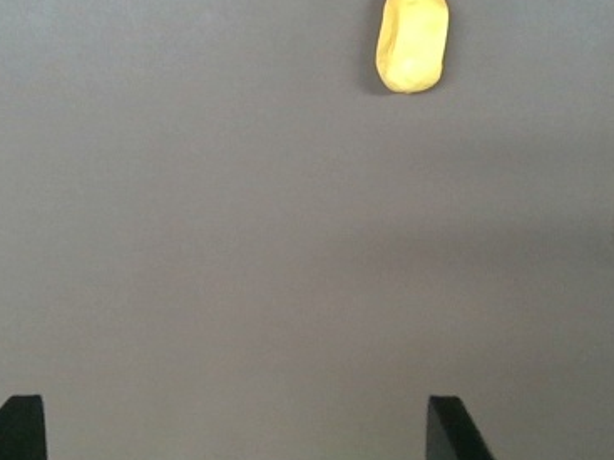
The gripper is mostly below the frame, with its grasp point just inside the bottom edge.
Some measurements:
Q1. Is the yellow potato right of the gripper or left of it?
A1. Right.

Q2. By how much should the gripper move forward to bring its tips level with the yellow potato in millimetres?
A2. It's 399 millimeters.

